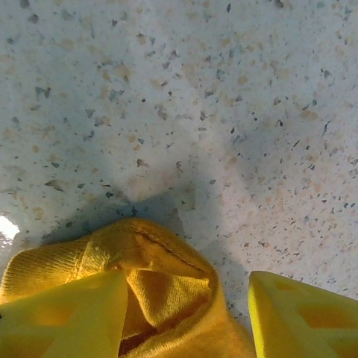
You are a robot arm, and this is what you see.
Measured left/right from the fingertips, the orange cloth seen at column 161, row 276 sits 8 mm to the left.
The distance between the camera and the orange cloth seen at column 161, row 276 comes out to 95 mm.
